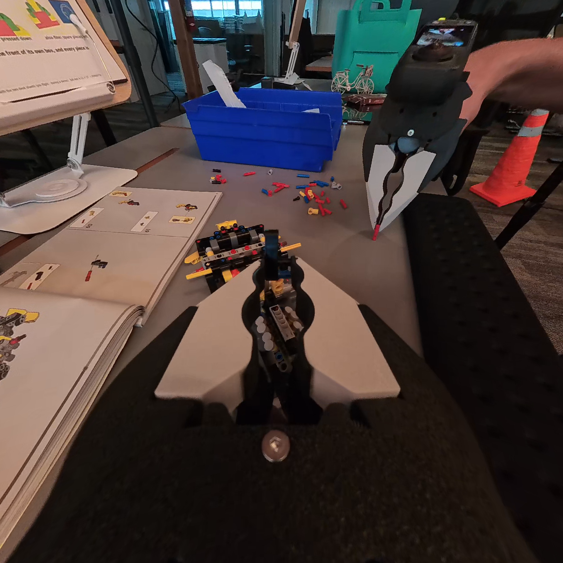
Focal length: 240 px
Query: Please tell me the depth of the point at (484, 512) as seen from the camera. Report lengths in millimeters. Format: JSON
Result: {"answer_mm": 44}
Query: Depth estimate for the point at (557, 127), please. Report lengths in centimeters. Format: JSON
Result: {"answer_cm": 291.2}
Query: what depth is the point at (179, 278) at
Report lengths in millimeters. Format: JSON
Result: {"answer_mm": 273}
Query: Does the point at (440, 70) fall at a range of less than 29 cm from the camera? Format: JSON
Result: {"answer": true}
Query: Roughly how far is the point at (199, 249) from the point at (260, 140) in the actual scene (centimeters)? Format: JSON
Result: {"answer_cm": 29.7}
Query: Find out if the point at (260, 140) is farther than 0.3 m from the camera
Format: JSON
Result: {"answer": true}
